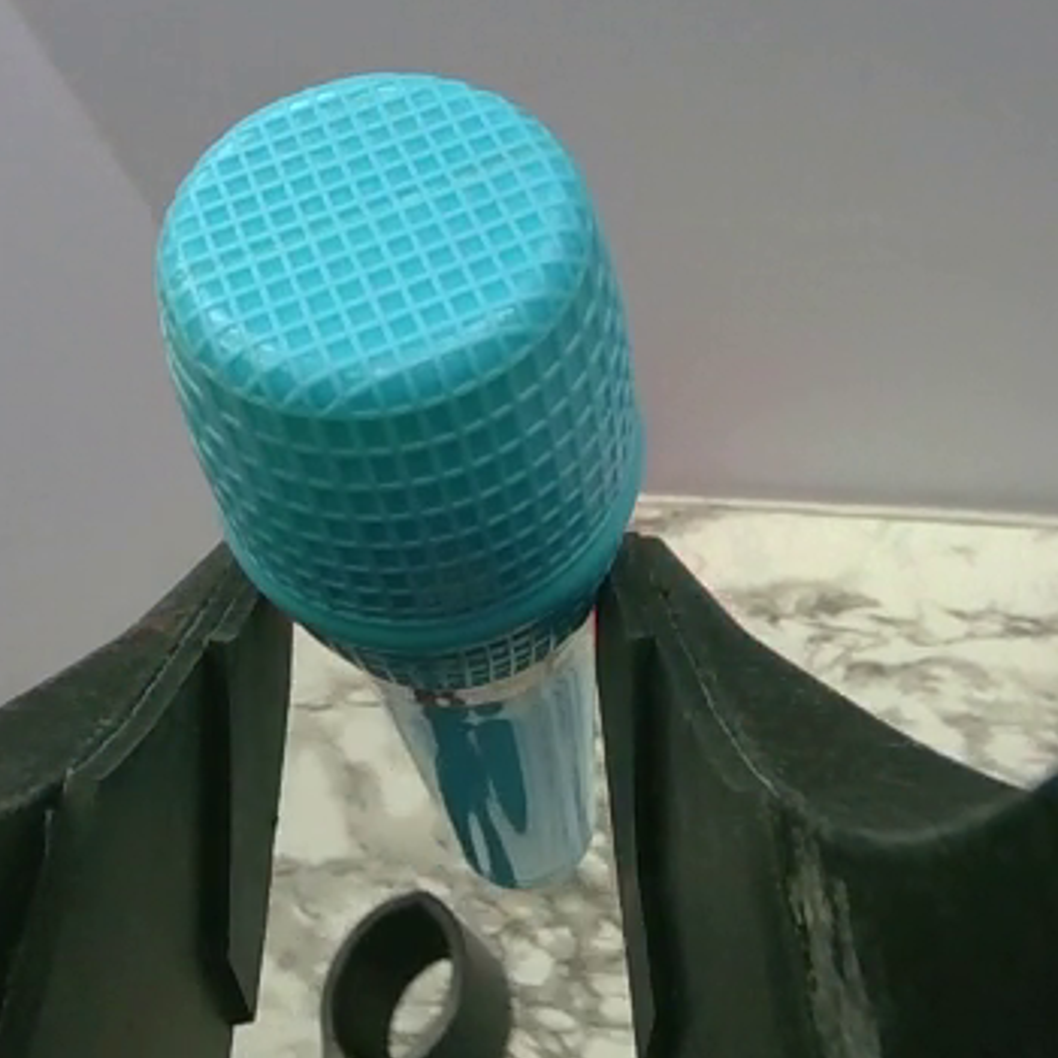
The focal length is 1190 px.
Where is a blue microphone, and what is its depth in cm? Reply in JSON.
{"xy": [391, 312], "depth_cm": 8.9}
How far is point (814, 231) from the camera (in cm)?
67.9
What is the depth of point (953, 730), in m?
0.679
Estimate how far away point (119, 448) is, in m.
0.842
